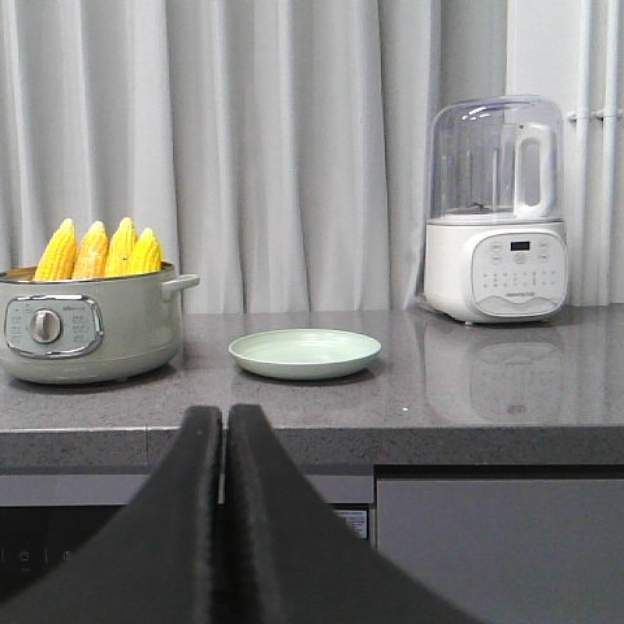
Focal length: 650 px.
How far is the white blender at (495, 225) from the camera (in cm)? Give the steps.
Real size ≈ 35.5 cm
Edges: (495, 98), (495, 321)
Size in pixels = 321 - 98 = 223 px
Depth = focal length · real size / size in pixels = 650 · 35.5 / 223 = 103.5 cm
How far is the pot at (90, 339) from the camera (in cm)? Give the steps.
Real size ≈ 12.1 cm
Edges: (88, 280), (92, 381)
Size in pixels = √((92 - 88)² + (381 - 280)²) = 101 px
Depth = focal length · real size / size in pixels = 650 · 12.1 / 101 = 77.9 cm
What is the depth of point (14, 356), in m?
0.778
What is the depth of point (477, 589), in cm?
66.2
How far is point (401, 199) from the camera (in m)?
1.229
